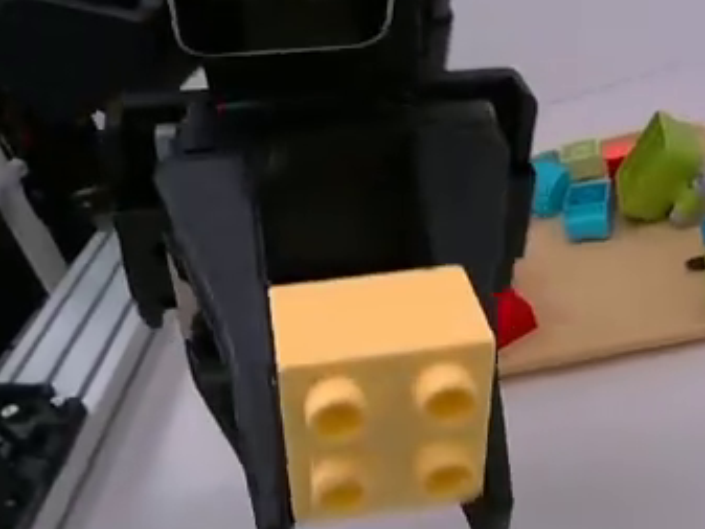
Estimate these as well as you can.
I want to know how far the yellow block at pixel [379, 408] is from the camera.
Around 12.0 cm

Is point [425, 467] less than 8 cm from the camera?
No

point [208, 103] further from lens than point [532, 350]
No

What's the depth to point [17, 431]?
Around 55.1 cm

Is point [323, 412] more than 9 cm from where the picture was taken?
Yes

